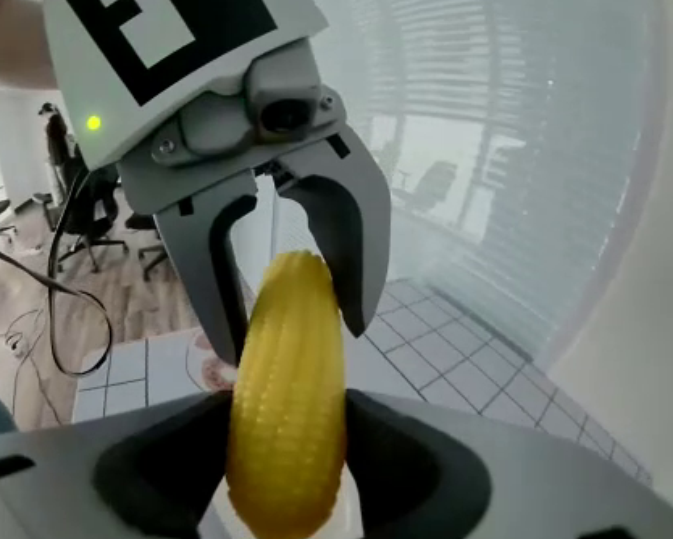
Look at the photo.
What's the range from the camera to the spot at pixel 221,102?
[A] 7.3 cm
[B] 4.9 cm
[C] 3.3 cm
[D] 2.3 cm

A

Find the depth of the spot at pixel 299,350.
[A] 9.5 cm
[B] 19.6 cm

A

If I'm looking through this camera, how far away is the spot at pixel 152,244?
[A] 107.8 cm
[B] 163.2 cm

B

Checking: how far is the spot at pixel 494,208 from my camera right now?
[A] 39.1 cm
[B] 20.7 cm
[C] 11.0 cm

A

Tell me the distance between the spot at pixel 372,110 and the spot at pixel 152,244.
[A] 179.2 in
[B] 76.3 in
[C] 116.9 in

B

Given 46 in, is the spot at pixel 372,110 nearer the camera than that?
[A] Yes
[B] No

A

